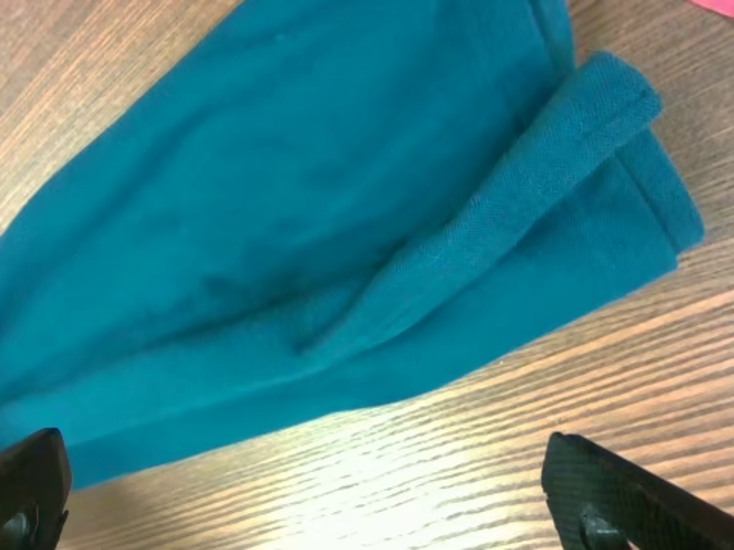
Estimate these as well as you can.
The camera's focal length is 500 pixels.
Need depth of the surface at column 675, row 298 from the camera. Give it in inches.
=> about 8.2 in
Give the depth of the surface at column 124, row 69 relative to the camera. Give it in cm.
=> about 26.1 cm
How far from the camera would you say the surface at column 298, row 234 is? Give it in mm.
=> about 246 mm
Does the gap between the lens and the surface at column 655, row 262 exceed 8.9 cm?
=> yes
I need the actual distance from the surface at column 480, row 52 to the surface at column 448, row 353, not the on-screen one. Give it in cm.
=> about 13.0 cm
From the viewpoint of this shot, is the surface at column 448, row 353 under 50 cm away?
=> yes
